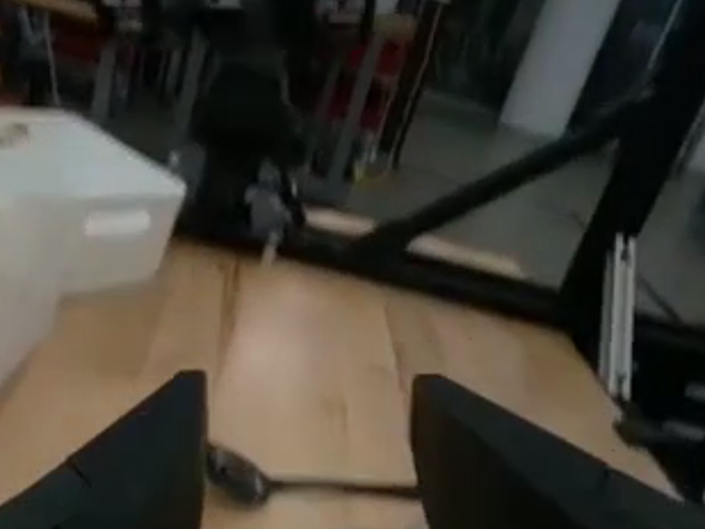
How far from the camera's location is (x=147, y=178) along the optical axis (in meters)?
0.566

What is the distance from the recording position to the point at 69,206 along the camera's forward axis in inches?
18.29

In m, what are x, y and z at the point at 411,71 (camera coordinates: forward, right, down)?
(3.495, 0.260, -0.885)

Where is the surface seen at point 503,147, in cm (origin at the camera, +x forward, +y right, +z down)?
(440.1, 84.1, -66.9)

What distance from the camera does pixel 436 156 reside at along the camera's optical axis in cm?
381.2

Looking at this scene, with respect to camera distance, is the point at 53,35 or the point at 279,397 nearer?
the point at 279,397

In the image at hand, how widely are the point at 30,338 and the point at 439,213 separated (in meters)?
0.401

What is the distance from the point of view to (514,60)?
181.05 inches

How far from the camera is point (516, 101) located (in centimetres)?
465.1

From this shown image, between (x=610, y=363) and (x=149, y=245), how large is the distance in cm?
39.6

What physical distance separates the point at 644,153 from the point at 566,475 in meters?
0.633

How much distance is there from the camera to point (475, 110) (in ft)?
15.564

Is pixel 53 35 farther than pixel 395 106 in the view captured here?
No

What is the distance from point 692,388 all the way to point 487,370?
248 mm

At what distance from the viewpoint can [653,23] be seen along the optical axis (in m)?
4.543

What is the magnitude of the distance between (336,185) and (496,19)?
2.003 m

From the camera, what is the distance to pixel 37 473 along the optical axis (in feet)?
1.128

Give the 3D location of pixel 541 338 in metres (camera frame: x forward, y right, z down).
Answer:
(0.707, 0.171, 0.069)

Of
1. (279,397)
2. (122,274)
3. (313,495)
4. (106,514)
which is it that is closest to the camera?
(106,514)

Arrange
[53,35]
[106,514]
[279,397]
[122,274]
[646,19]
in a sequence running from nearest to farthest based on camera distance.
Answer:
[106,514] → [279,397] → [122,274] → [53,35] → [646,19]

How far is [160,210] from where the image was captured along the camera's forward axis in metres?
0.526

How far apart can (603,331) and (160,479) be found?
64.3 cm

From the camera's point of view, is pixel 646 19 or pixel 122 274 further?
pixel 646 19
